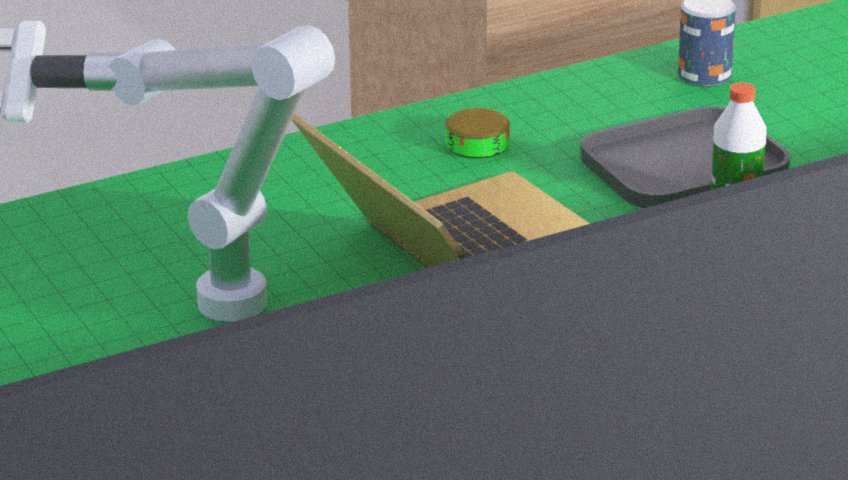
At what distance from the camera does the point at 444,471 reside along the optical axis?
2595 millimetres

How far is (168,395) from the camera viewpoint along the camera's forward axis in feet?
7.797

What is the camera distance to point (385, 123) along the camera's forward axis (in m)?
3.244

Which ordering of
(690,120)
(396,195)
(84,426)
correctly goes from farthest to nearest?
(690,120), (396,195), (84,426)

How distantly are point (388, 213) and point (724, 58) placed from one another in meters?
0.697

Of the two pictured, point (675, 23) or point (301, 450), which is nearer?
point (301, 450)

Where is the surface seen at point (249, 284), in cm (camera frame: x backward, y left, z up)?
(-281.1, 20.2, -5.1)

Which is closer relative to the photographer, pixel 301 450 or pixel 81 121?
pixel 301 450

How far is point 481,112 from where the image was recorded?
3.192 meters

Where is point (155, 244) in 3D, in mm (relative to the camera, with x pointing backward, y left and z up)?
(-2966, 328, -5)

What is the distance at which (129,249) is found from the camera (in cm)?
295.6

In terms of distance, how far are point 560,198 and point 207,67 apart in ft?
1.788

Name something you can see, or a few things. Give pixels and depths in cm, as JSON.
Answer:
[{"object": "can", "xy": [477, 133], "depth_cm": 313.9}, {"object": "tray", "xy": [663, 156], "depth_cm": 314.8}]

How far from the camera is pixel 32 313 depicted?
282.7 cm

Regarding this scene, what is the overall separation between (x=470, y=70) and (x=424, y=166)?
1.143 meters

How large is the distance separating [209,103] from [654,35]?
42.39 inches

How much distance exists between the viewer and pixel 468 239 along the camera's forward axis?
2.943m

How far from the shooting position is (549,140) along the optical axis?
10.488 feet
